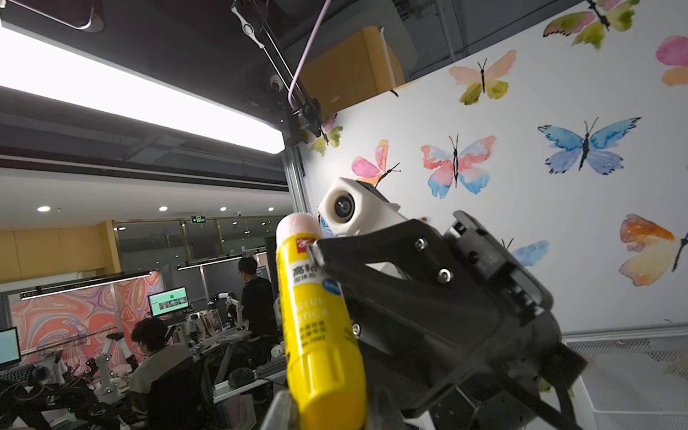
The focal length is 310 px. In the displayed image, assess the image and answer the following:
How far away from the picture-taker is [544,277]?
0.613 m

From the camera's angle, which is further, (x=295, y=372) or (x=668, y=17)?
(x=668, y=17)

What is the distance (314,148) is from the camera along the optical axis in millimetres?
773

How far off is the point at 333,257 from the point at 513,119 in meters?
0.645

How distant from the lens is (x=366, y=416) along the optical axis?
0.086 m

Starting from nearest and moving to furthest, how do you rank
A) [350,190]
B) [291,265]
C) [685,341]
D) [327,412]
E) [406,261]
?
[327,412] < [291,265] < [406,261] < [350,190] < [685,341]

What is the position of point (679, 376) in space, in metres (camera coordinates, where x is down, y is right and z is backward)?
(0.246, 0.543, -0.521)

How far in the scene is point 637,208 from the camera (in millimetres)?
560

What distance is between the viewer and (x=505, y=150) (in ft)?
2.116

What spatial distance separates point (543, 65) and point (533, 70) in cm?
1.8

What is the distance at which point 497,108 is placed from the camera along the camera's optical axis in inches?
25.66

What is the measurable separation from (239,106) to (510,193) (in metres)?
0.563

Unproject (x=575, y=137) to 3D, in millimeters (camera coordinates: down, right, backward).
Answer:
(-130, 420, -600)

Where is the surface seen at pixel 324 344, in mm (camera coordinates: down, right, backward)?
(38, -6, -94)

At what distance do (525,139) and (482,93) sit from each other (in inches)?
4.81

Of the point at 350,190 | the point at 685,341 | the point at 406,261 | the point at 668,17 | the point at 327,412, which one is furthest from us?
the point at 668,17

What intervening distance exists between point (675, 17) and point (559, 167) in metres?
0.256

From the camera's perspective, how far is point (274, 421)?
7.5 cm

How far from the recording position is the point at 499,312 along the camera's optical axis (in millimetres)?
131

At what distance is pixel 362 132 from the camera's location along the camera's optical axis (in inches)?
29.15

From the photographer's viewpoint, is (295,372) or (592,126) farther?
(592,126)

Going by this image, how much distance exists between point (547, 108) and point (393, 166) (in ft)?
0.983
